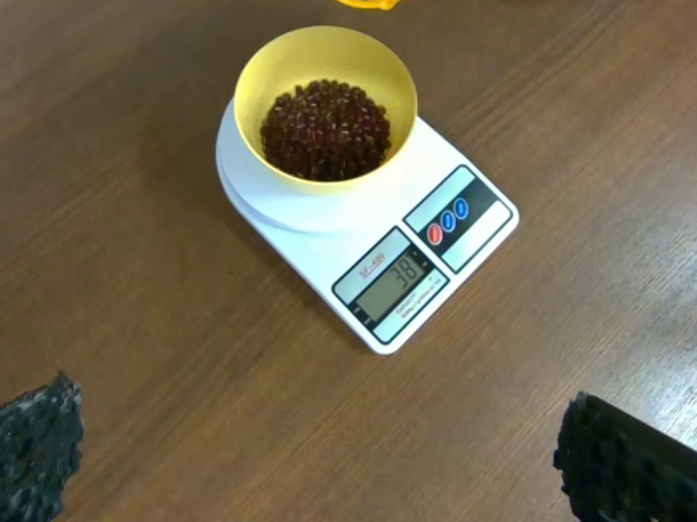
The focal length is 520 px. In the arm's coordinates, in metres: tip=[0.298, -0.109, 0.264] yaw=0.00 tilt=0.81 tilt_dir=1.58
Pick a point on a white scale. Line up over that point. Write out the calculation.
White scale: pixel (386, 243)
Going straight down, the gripper lands at: (331, 425)
Gap right in the picture ≈ 0.038 m
Gap up in the picture ≈ 0.124 m
Picture right, in the arm's axes = (cos(yaw), sin(yaw)) = (cos(0.00), sin(0.00)) = (1.000, 0.000)
Picture up, in the arm's axes = (-sin(yaw), cos(yaw)) = (0.000, 1.000)
Move = gap right × picture right + gap up × picture up = 0.038 × (1.000, 0.000) + 0.124 × (0.000, 1.000) = (0.038, 0.124) m
Target = tip + move = (0.298, -0.109) + (0.038, 0.124) = (0.336, 0.015) m
Length of the move = √(0.038² + 0.124²) = 0.130 m
Lined up before the move (within 0.02 m)? 0.130 ≥ 0.02, so no
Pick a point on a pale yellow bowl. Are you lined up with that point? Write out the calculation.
Pale yellow bowl: pixel (312, 53)
Going straight down, the gripper lands at: (331, 425)
Gap right in the picture ≈ -0.015 m
Gap up in the picture ≈ 0.252 m
Picture right, in the arm's axes = (cos(yaw), sin(yaw)) = (cos(0.00), sin(0.00)) = (1.000, 0.000)
Picture up, in the arm's axes = (-sin(yaw), cos(yaw)) = (0.000, 1.000)
Move = gap right × picture right + gap up × picture up = -0.015 × (1.000, 0.000) + 0.252 × (0.000, 1.000) = (-0.015, 0.252) m
Target = tip + move = (0.298, -0.109) + (-0.015, 0.252) = (0.283, 0.143) m
Length of the move = √((-0.015)² + 0.252²) = 0.252 m
Lined up (within 0.02 m)? 0.252 ≥ 0.02, so no
